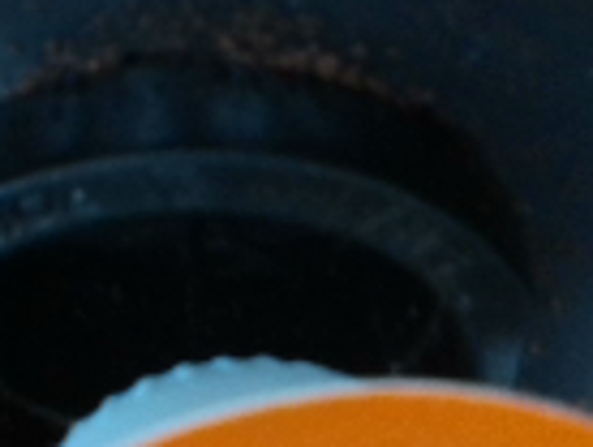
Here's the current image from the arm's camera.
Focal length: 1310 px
(1) depth from camera for the spot at pixel (75, 131)
[inches] A rough figure will do. Just the number.
Solution: 4
(2) In this image, is the spot at pixel (281, 92) over 2 in away from the camera?
Solution: yes
(3) How far back from the lens is the spot at pixel (590, 337), in inches? A rough figure will do. Just the number.
Solution: 5
(4) I'd like the distance from the camera to the spot at pixel (165, 2). [inches] A rough figure will do. Just the number.
Solution: 4
(5) What distance separates the spot at pixel (6, 303) from the camera, in inches? A rough figure will do. Just the number.
Solution: 5
(6) I need the actual distance from the spot at pixel (590, 337) to the spot at pixel (75, 131), not the on-screen one. [inches] A rough figure will do. Just the number.
Solution: 2
